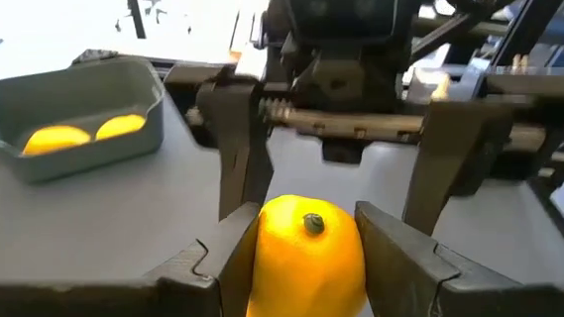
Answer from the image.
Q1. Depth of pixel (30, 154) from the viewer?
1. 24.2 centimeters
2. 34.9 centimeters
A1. 2. 34.9 centimeters

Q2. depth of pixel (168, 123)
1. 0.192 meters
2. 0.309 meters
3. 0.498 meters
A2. 3. 0.498 meters

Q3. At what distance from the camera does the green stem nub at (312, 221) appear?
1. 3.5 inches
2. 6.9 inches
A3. 1. 3.5 inches

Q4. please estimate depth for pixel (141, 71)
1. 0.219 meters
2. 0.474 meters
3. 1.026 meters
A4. 2. 0.474 meters

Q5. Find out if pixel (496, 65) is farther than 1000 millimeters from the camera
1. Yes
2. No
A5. 2. No

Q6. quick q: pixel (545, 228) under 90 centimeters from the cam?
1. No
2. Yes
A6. 2. Yes

